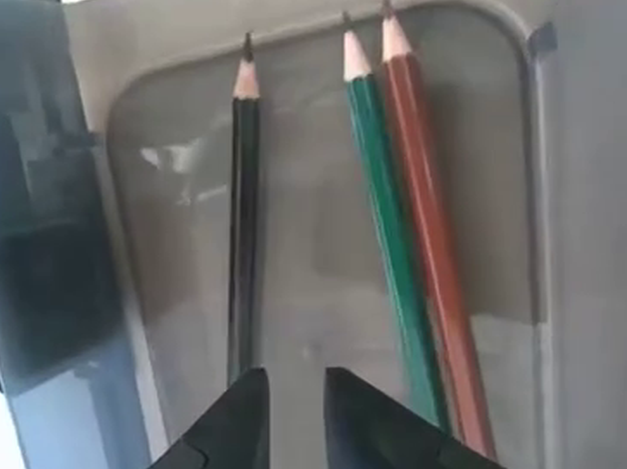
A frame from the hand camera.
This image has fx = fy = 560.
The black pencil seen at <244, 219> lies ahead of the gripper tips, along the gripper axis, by 2 inches.
